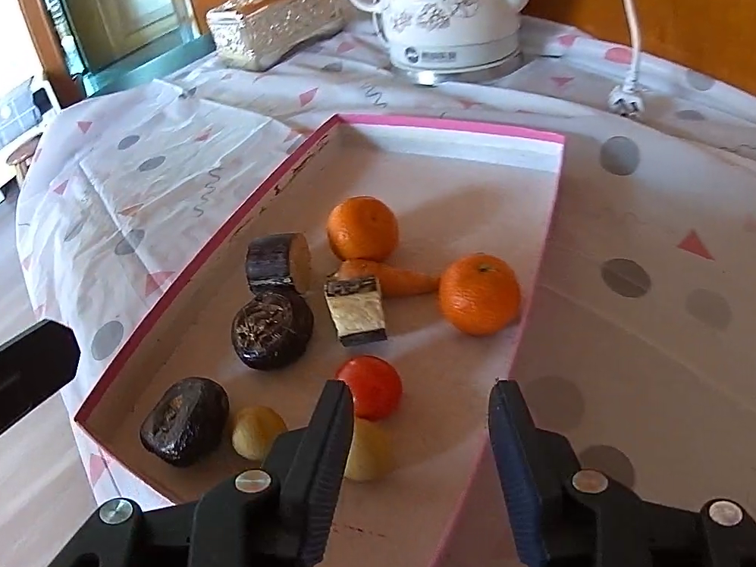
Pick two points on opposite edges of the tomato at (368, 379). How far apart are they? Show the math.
Physical size ≈ 2.9 cm
Opposite edges: (357, 356), (387, 415)
Apparent size = √((387 − 357)² + (415 − 356)²) = 66 px
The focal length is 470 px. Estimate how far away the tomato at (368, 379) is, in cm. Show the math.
Distance = focal length × physical size / apparent size = 470 × 2.9 / 66 = 20.7 cm
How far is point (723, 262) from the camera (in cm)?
25.5
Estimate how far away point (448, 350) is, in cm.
22.8
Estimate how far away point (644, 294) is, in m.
0.24
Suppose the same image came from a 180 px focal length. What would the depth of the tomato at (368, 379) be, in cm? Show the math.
Distance = focal length × physical size / apparent size = 180 × 2.9 / 66 = 7.9 cm
